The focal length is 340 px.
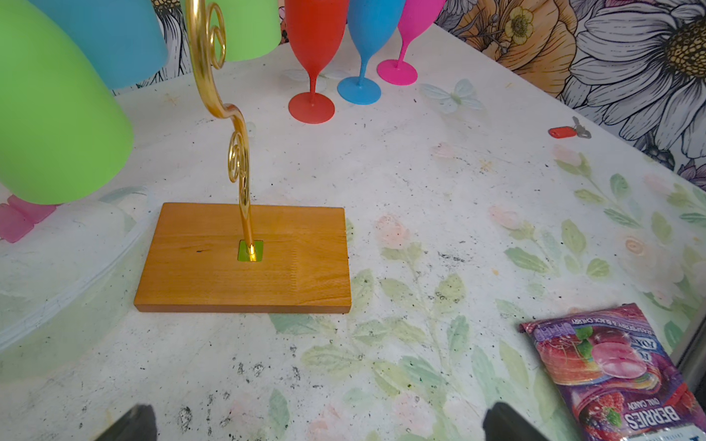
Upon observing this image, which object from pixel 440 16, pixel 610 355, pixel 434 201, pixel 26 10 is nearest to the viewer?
pixel 26 10

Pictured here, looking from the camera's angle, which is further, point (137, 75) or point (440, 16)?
point (440, 16)

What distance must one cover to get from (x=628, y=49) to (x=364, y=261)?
0.600 meters

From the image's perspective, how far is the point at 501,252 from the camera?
0.436 metres

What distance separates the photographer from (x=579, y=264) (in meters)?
0.444

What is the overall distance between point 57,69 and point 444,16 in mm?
873

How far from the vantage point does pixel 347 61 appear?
653mm

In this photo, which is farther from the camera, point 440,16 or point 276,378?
point 440,16

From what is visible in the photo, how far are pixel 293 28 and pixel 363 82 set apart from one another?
185mm

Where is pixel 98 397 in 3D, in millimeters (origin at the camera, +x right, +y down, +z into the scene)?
(-225, 147, 274)

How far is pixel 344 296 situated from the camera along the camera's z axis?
346 mm

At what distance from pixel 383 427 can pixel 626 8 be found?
2.379ft

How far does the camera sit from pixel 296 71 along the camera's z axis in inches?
24.06

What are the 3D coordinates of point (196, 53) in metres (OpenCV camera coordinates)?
(-0.083, -0.081, 0.174)

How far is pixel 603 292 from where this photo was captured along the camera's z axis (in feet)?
1.389

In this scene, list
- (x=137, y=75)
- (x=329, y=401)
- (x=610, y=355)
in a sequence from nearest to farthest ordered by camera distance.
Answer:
(x=137, y=75), (x=329, y=401), (x=610, y=355)

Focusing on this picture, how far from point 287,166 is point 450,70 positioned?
15.75 inches

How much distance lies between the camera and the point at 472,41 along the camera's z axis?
82.8 cm

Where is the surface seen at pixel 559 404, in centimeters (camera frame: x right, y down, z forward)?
(19.6, 16.6, 33.7)

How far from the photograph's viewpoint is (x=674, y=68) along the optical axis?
0.602 meters

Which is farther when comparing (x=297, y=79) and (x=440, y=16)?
(x=440, y=16)

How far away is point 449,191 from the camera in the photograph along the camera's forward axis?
1.597 ft

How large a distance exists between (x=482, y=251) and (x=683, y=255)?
271 millimetres
